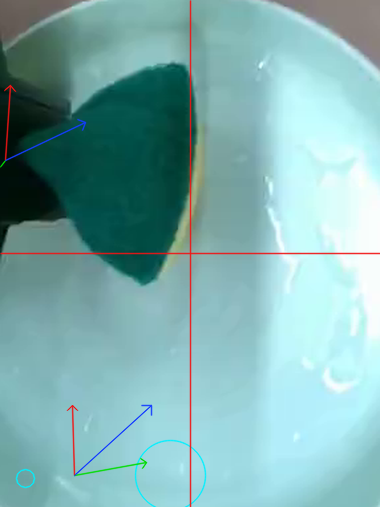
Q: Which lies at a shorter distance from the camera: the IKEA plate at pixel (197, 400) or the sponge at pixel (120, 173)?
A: sponge
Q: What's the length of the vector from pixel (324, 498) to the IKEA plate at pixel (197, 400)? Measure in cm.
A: 4.8
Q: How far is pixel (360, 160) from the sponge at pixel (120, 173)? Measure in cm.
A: 7.8
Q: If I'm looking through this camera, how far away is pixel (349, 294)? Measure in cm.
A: 16.4
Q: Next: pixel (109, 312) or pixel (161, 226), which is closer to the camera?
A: pixel (161, 226)
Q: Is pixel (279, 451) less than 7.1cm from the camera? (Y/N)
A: N.
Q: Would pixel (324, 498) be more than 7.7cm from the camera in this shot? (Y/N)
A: Y.
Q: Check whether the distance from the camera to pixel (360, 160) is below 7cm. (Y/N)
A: N.
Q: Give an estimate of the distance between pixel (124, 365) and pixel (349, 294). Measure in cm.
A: 7.9
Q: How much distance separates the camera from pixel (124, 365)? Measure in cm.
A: 18.3
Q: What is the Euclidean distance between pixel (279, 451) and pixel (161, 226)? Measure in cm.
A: 8.9
